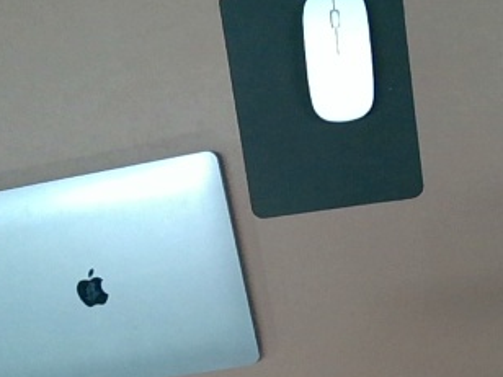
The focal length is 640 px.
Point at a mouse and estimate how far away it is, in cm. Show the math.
Location: (337, 30)
Edges: (306, 57), (371, 51)
Apparent size = sqrt((371 - 306)**2 + (57 - 51)**2) = 65 px
Real size ~ 5.8 cm
Distance = focal length * real size / apparent size = 640 * 5.8 / 65 = 57.1 cm
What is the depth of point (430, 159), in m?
0.592
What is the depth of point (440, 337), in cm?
62.8
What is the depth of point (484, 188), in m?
0.596
